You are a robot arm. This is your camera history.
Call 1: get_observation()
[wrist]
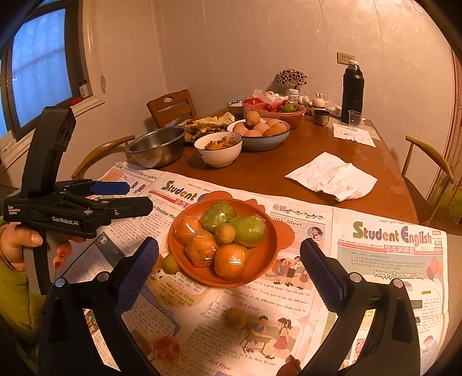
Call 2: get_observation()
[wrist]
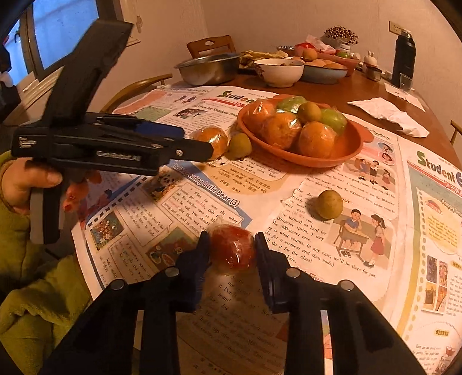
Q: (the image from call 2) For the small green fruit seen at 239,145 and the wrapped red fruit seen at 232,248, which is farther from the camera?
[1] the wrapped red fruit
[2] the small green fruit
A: 2
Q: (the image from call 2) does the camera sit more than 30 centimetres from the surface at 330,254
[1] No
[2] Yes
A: 1
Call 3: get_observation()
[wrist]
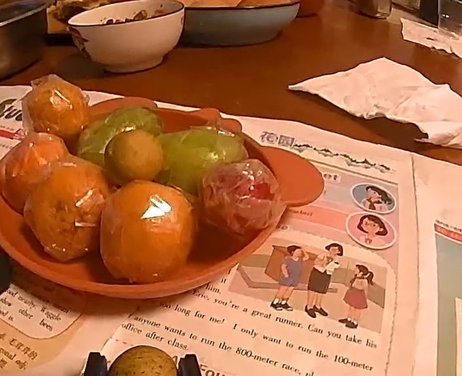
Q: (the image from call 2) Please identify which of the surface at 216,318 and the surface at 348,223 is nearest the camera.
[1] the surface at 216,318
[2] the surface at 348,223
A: 1
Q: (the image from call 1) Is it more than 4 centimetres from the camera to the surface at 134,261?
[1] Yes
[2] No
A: 1
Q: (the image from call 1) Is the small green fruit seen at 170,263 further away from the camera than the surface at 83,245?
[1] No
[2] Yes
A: 1
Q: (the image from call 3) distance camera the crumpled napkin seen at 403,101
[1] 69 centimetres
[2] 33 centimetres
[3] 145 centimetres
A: 2
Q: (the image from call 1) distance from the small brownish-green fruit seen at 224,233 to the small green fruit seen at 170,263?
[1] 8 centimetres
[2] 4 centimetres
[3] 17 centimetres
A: 1
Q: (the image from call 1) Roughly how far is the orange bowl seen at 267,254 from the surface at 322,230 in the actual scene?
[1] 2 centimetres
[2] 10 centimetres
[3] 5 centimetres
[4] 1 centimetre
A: 2
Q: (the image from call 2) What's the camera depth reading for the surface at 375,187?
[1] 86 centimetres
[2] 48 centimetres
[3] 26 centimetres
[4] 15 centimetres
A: 4
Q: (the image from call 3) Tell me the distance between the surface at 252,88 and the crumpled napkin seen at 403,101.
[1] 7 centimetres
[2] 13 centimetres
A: 2
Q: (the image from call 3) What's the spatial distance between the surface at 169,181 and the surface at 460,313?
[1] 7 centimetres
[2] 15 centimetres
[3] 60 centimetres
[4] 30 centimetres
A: 2
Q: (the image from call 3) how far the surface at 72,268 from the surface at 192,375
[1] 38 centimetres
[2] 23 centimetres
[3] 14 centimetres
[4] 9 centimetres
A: 4
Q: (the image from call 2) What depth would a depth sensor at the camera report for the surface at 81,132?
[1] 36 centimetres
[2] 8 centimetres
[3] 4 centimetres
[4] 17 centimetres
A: 2
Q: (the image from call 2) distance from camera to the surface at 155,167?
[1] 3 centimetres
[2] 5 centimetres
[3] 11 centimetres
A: 3
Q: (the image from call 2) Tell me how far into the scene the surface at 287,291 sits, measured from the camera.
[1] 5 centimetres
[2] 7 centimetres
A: 2
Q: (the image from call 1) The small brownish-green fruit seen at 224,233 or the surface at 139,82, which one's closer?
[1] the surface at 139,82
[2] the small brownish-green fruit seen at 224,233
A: 2
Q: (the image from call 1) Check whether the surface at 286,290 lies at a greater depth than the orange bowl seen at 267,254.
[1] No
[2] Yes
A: 1
